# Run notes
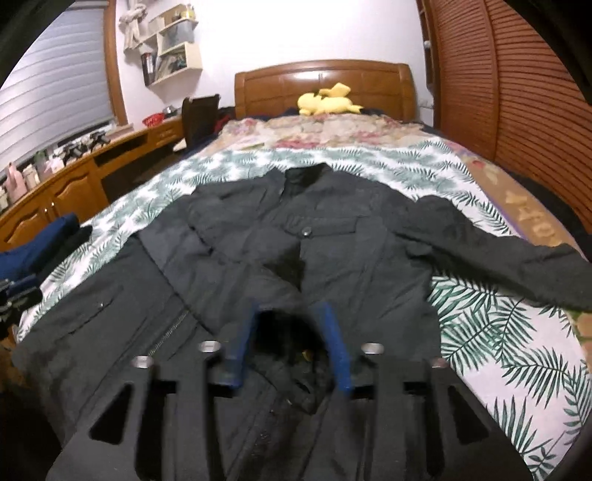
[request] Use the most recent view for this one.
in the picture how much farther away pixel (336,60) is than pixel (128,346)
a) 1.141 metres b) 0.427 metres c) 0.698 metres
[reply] a
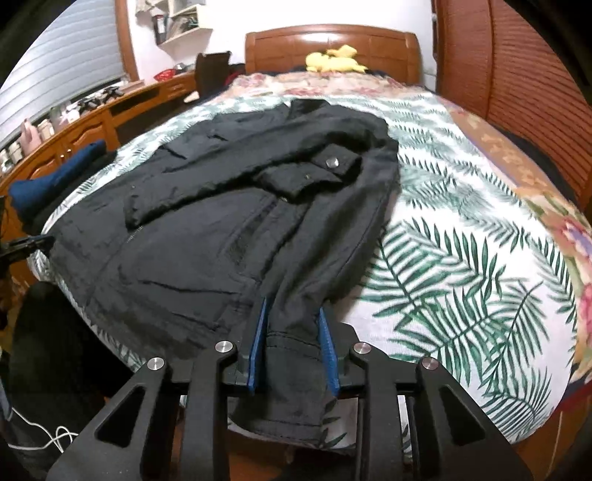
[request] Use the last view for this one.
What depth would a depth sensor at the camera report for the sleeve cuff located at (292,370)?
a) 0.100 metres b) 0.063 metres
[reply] a
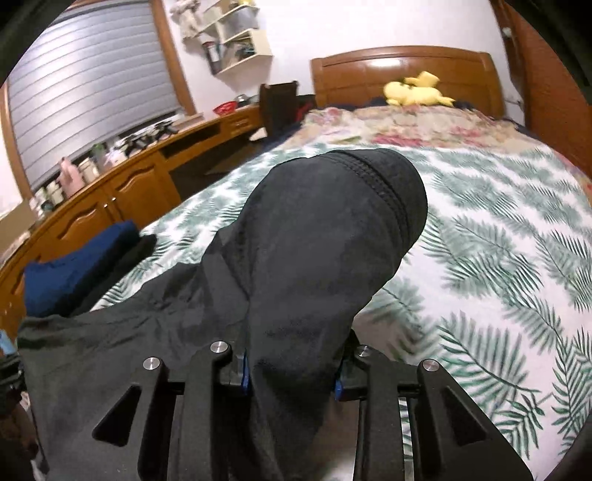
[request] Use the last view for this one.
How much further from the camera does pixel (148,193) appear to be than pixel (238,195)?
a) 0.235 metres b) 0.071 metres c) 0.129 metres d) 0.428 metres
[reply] d
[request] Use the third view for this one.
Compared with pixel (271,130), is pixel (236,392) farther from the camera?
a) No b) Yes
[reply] a
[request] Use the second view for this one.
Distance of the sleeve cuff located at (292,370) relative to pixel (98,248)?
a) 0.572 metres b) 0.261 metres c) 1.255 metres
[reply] b
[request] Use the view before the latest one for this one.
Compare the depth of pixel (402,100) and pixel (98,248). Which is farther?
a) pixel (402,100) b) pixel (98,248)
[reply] a
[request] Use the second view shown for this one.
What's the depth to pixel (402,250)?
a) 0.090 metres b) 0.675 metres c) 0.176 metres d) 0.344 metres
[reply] c
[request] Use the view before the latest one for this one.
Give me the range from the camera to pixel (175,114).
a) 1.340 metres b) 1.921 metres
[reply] a
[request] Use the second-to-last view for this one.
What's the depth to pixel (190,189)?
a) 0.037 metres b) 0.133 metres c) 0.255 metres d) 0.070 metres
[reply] c
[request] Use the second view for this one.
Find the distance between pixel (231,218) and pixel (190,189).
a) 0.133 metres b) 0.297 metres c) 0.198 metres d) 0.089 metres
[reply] d
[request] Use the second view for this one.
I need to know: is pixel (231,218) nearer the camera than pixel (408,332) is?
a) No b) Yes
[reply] a
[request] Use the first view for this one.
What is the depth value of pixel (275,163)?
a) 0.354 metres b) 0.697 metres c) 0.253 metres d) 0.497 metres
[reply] b
